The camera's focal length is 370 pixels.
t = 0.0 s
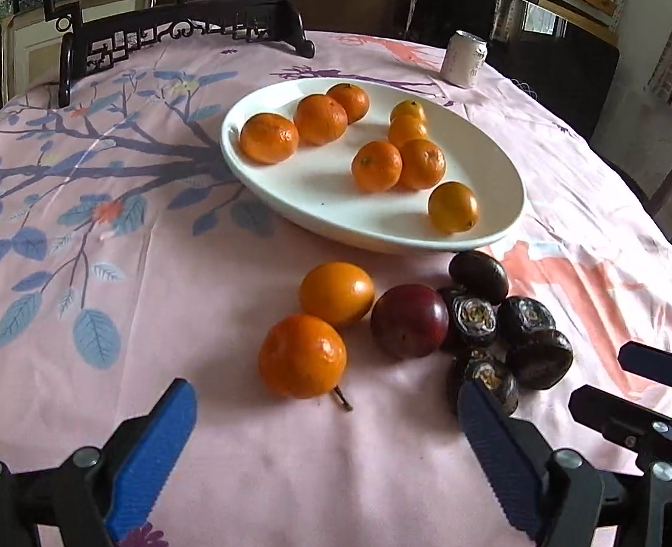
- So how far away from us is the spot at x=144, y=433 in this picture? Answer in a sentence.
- The distance between the lens and the spot at x=144, y=433 is 78 millimeters.
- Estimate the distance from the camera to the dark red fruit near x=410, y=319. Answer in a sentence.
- Seen from the camera, the dark red fruit near x=410, y=319 lies at a depth of 180 millimeters.
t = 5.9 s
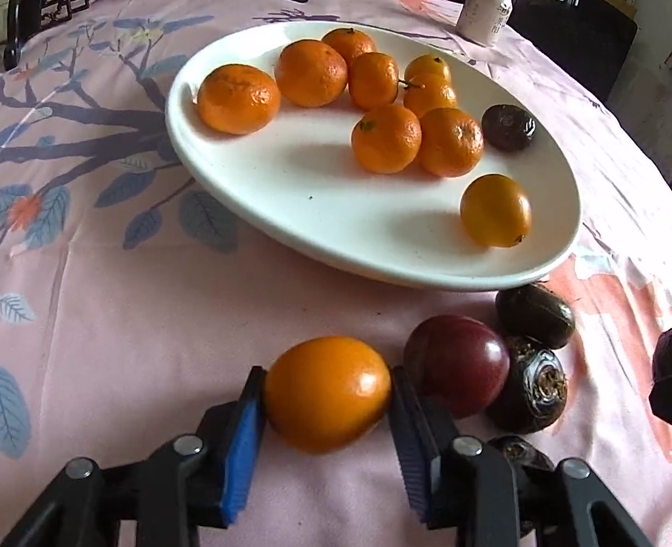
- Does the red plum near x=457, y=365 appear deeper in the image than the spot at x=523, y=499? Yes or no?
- yes
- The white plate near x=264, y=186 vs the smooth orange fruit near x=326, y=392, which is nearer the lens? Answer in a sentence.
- Measured from the camera, the closer of the white plate near x=264, y=186 and the smooth orange fruit near x=326, y=392 is the smooth orange fruit.
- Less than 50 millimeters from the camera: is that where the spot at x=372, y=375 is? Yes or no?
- no
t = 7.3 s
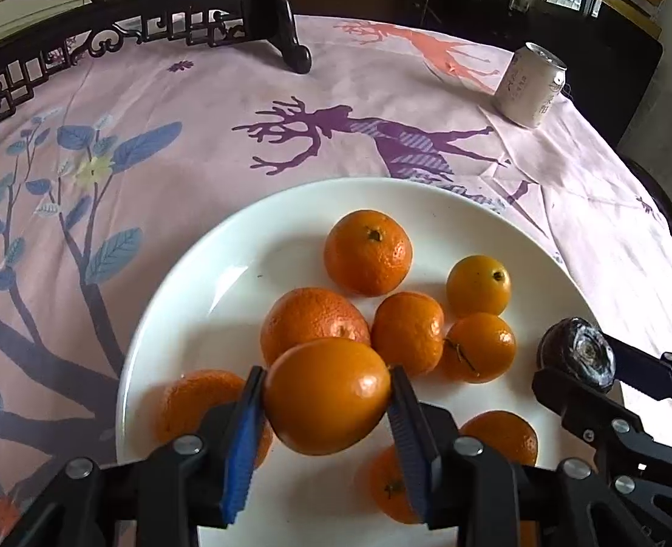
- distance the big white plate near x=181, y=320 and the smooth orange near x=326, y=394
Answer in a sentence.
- The 3D distance between the big white plate near x=181, y=320 and the smooth orange near x=326, y=394 comes to 85 millimeters.
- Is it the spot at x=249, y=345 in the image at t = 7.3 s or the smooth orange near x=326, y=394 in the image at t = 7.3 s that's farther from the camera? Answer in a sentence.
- Between the spot at x=249, y=345 in the image at t = 7.3 s and the smooth orange near x=326, y=394 in the image at t = 7.3 s, the greater distance from the camera belongs to the spot at x=249, y=345 in the image at t = 7.3 s.
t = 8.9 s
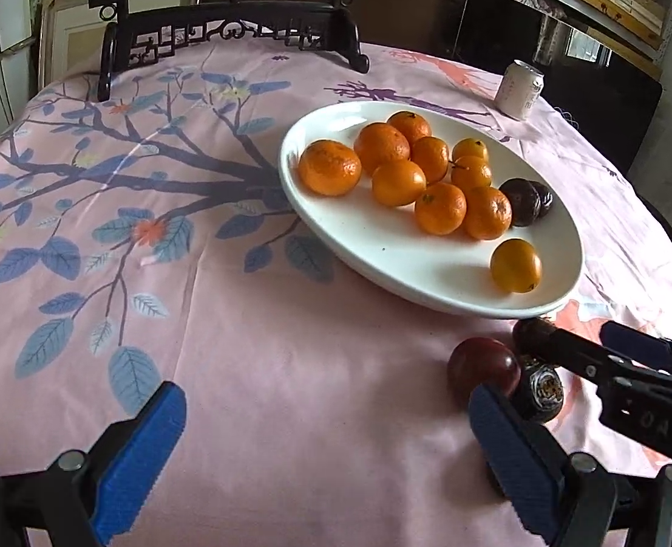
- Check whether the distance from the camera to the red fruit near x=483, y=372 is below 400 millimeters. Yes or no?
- yes
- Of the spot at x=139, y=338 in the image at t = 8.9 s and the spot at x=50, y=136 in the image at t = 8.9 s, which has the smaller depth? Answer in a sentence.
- Of the spot at x=50, y=136 in the image at t = 8.9 s and the spot at x=139, y=338 in the image at t = 8.9 s, the one nearer the lens is the spot at x=139, y=338 in the image at t = 8.9 s.
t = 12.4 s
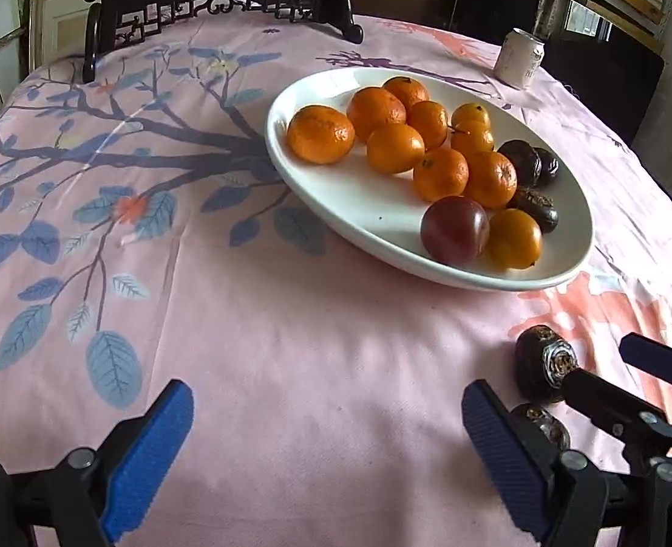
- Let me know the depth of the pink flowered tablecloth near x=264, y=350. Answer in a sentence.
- The scene depth at the pink flowered tablecloth near x=264, y=350 is 171 millimeters.
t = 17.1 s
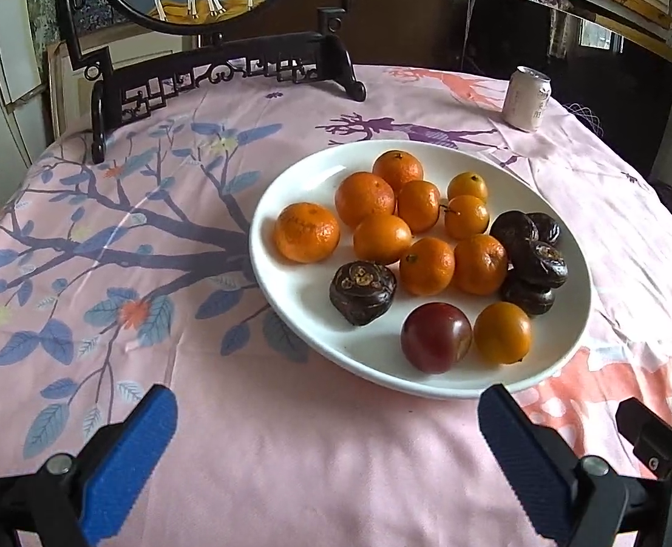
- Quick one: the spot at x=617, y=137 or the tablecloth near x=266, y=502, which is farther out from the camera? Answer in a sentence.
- When the tablecloth near x=266, y=502 and the spot at x=617, y=137 are compared by camera distance, the farther is the spot at x=617, y=137.
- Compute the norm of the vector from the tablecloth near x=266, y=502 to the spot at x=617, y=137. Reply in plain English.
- Straight-line distance, the tablecloth near x=266, y=502 to the spot at x=617, y=137: 1581 millimeters.
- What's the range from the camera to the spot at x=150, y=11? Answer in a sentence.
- The spot at x=150, y=11 has a depth from the camera of 347 millimeters.
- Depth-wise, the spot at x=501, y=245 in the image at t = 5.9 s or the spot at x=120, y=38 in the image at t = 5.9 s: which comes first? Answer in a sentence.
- Between the spot at x=120, y=38 in the image at t = 5.9 s and the spot at x=501, y=245 in the image at t = 5.9 s, the nearer to the camera turns out to be the spot at x=501, y=245 in the image at t = 5.9 s.
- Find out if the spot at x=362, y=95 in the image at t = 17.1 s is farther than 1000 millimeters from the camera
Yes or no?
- no
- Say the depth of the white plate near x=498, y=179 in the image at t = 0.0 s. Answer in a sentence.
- The camera is separated from the white plate near x=498, y=179 in the image at t = 0.0 s by 307 millimeters.
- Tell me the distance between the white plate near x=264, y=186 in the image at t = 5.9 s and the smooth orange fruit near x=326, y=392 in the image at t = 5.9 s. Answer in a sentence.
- The white plate near x=264, y=186 in the image at t = 5.9 s and the smooth orange fruit near x=326, y=392 in the image at t = 5.9 s sit about 113 millimeters from each other.
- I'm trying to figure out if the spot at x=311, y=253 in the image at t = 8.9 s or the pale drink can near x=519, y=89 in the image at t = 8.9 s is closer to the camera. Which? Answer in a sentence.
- Checking the spot at x=311, y=253 in the image at t = 8.9 s against the pale drink can near x=519, y=89 in the image at t = 8.9 s, the one with less depth is the spot at x=311, y=253 in the image at t = 8.9 s.
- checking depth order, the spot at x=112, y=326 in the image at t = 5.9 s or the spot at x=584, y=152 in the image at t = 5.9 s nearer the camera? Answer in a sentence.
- Out of the spot at x=112, y=326 in the image at t = 5.9 s and the spot at x=584, y=152 in the image at t = 5.9 s, closest to the camera is the spot at x=112, y=326 in the image at t = 5.9 s.
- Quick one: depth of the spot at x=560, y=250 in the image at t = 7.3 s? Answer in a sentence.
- The spot at x=560, y=250 in the image at t = 7.3 s appears at a camera distance of 257 millimeters.
